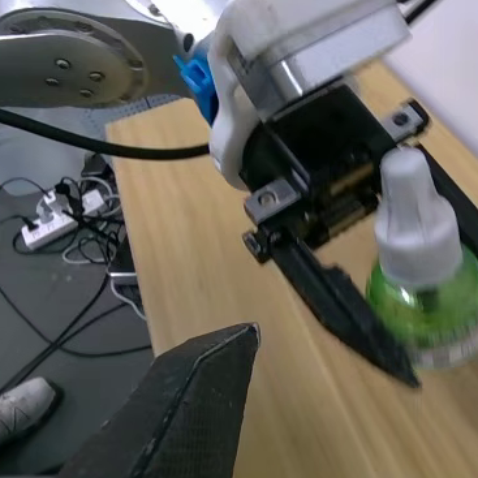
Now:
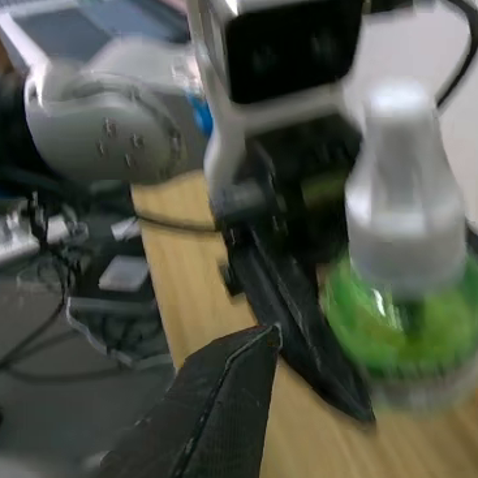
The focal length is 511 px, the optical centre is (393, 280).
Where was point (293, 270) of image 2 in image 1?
moved
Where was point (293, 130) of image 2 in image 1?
moved
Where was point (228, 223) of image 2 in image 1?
moved
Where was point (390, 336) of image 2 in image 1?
moved
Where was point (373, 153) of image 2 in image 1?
moved
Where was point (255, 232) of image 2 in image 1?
moved
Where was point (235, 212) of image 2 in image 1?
moved
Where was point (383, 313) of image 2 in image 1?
moved
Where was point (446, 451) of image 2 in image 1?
out of view
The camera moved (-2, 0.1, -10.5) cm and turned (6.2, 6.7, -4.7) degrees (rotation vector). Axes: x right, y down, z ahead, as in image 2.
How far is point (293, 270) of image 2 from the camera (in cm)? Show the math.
Same point in image 1: it moved, so can't triangulate
Depth by eye ≈ 14.4 cm
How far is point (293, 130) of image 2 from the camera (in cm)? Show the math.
Same point in image 1: it moved, so can't triangulate
Depth by eye ≈ 17.0 cm
